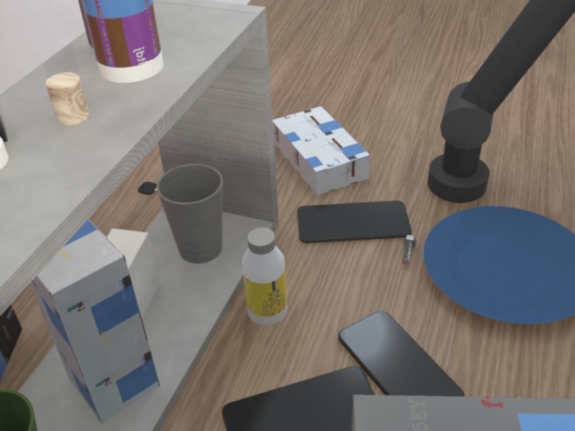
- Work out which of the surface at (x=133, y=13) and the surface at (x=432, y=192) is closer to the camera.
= surface at (x=133, y=13)
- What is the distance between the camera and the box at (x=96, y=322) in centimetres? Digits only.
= 59.6
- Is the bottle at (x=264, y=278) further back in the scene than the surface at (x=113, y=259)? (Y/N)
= Y
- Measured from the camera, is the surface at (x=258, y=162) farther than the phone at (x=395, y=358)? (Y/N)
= Y
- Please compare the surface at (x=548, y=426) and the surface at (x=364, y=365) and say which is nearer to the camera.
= surface at (x=548, y=426)
